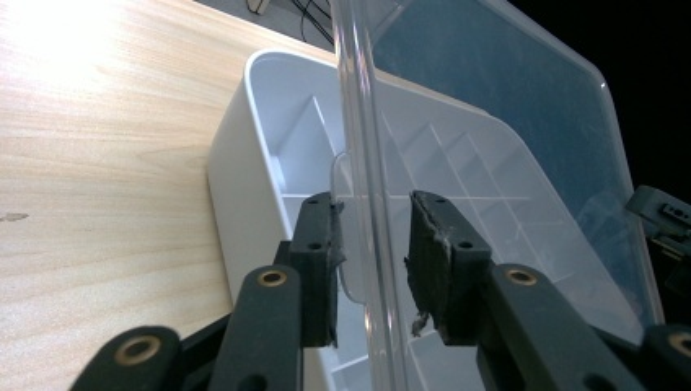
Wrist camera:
**Question:** Give me the range from the camera to point <256, 251>. Tell me briefly.
**Answer:** I'd estimate 0.156 m.

**Question:** Judge whether point <259, 38> lies more than 0.8 m away from the camera. Reply YES or NO.
**Answer:** NO.

**Question:** What's the distance to point <577, 153> from the camera position? Tell me briefly.
**Answer:** Its depth is about 0.252 m.

**Question:** Could you estimate how far point <51, 157> is from the camera? Tell me briefly.
**Answer:** About 0.170 m from the camera.

**Question:** Guess how far point <422, 153> is from the lens. Tell me briefly.
**Answer:** Close to 0.169 m.

**Question:** Give me the direct distance from point <577, 153> to point <51, 157>. Tell me briefly.
**Answer:** Roughly 0.320 m in a straight line.

**Question:** Range to point <222, 248>? Tell me briefly.
**Answer:** Close to 0.192 m.

